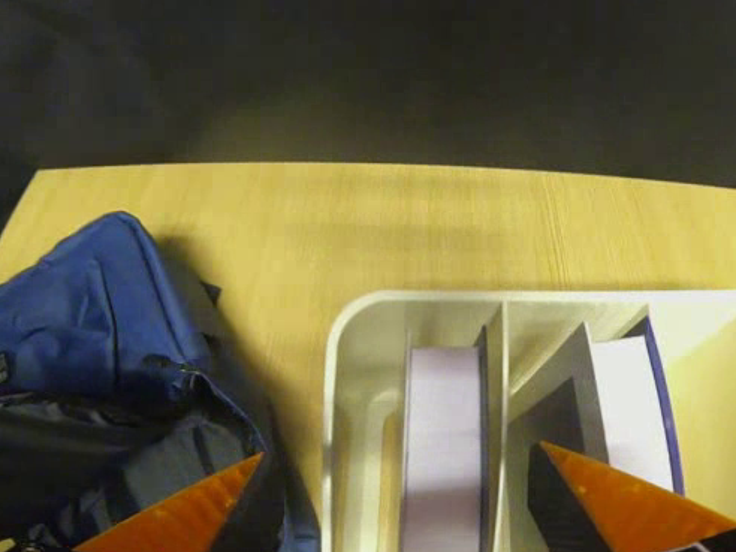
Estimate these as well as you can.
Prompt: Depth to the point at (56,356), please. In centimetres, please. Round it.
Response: 30 centimetres

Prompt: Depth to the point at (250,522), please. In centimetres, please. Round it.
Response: 11 centimetres

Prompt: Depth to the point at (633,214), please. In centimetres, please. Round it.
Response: 47 centimetres

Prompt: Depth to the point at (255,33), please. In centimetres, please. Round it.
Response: 31 centimetres

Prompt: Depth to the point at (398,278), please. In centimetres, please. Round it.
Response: 45 centimetres

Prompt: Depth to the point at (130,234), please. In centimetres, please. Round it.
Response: 33 centimetres

